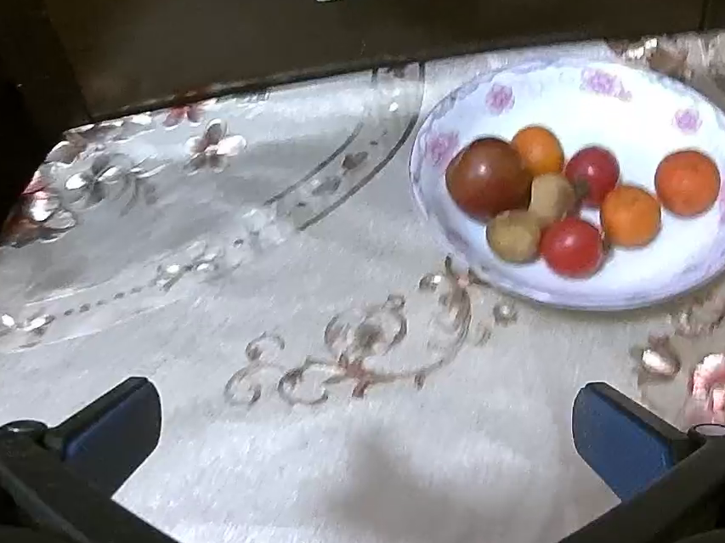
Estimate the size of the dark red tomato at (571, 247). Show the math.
True span ~ 2.7 cm
Edge pixels: (571, 217), (571, 277)
Span in the image = 277 - 217 = 60 px
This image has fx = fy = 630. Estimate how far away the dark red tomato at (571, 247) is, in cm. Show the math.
Depth = focal length * true span / span in the image = 630 * 2.7 / 60 = 28.4 cm
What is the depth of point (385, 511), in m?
0.230
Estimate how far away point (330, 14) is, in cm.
38.0
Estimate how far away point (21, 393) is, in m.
0.279
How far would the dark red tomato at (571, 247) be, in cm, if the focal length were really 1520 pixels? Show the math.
Depth = focal length * true span / span in the image = 1520 * 2.7 / 60 = 68.4 cm
